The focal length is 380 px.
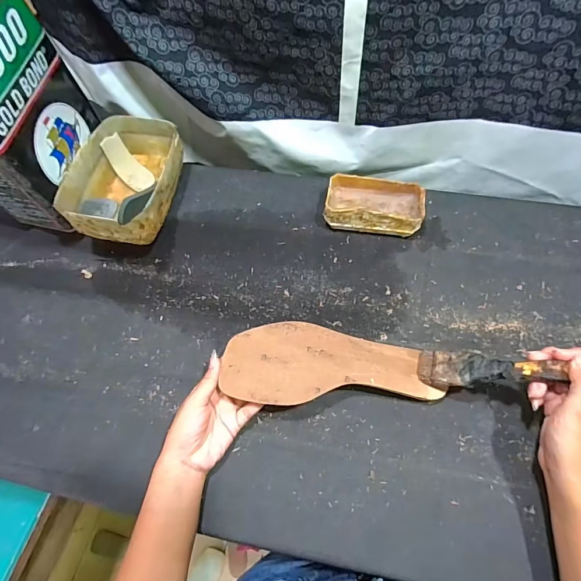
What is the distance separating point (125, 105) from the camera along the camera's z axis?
2.448 ft

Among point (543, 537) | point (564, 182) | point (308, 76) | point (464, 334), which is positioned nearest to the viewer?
point (543, 537)

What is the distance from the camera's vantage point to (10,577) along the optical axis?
61.0 centimetres

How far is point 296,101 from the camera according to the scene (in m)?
0.666

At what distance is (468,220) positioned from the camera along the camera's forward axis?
513mm

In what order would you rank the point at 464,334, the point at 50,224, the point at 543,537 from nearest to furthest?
the point at 543,537 → the point at 464,334 → the point at 50,224

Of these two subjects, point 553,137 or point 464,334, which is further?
point 553,137

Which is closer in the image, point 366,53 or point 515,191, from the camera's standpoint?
point 366,53

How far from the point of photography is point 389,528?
1.189 feet

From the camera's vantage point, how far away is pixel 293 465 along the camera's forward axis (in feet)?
1.286

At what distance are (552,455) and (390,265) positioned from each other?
0.272 meters

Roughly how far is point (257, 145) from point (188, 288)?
0.356m

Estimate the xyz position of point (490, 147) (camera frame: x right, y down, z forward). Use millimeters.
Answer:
(376, -268, 707)

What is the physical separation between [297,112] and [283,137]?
0.052 m

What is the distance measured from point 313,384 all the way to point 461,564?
21.1 centimetres

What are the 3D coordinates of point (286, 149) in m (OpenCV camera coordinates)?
(-0.007, -0.275, 0.733)

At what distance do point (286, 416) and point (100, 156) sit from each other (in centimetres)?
44.7

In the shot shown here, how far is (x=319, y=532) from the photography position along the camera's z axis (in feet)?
1.194

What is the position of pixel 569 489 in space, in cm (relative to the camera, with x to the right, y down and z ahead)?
(22.7, 16.2, 30.6)

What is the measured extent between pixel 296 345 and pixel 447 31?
1.633 ft

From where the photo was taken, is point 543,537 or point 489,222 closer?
point 543,537

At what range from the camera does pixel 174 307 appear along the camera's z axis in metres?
0.489

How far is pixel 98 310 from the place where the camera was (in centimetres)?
48.5
